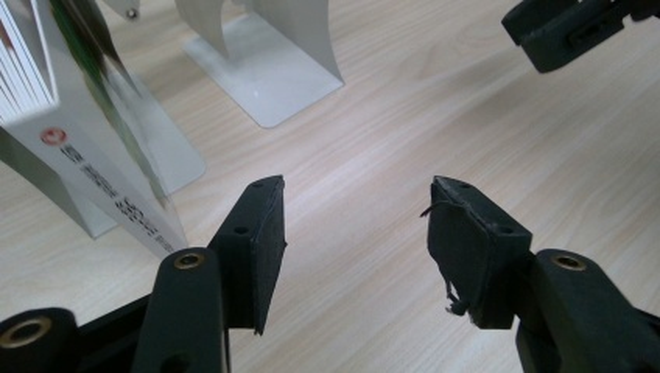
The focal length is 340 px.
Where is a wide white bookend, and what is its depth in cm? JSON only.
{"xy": [265, 55], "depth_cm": 30.9}
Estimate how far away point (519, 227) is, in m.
0.075
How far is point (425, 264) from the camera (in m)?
0.215
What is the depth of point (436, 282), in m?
0.210
